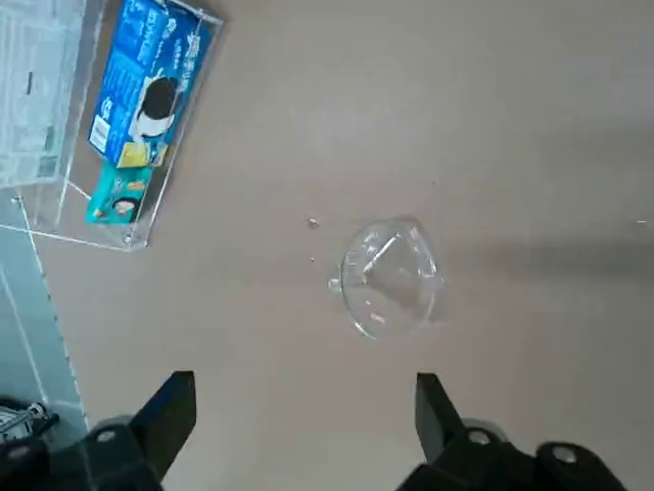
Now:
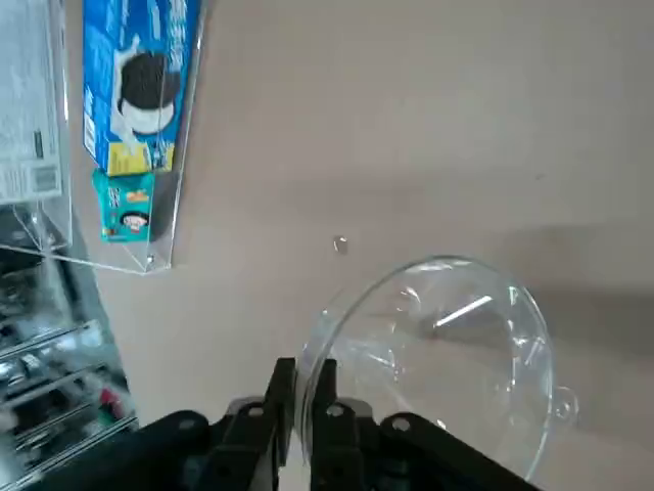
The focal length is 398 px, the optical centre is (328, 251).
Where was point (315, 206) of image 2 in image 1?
[292, 198]
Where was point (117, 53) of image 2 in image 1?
[147, 78]
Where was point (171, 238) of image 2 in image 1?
[150, 222]
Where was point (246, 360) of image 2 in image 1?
[222, 316]
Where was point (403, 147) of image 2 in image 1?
[357, 164]
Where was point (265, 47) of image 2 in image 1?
[260, 86]
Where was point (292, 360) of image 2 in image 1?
on the gripper
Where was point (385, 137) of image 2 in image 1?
[346, 156]
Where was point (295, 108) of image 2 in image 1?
[282, 131]
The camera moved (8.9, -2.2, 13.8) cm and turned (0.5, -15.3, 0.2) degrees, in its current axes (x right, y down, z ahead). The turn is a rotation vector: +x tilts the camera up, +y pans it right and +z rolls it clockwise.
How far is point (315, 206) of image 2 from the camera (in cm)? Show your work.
Match in image 1: (292, 198)
Lens distortion: small
With the camera's turn undone = (292, 198) rotated by (-0.5, 15.3, -0.2) degrees = (399, 201)
Shift in x = 399 - 315 = 84 px
Pixels from centre = 399 - 328 = 71 px
Depth = (focal length * move right - pixels from centre * move ahead) / shift = (398 * 8.9 - 71 * 13.8) / 84 = (3542.2 - 979.8) / 84 = 2562.4 / 84 = 30.5 cm
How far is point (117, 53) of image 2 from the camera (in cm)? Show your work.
Match in image 1: (147, 78)
Lens distortion: small
With the camera's turn undone = (147, 78) rotated by (-0.5, 15.3, -0.2) degrees = (264, 96)
Shift in x = 264 - 117 = 147 px
Pixels from centre = 264 - 328 = -64 px
Depth = (focal length * move right - pixels from centre * move ahead) / shift = (398 * 8.9 - (-64) * 13.8) / 147 = (3542.2 - (-883.2)) / 147 = 4425.4 / 147 = 30.1 cm
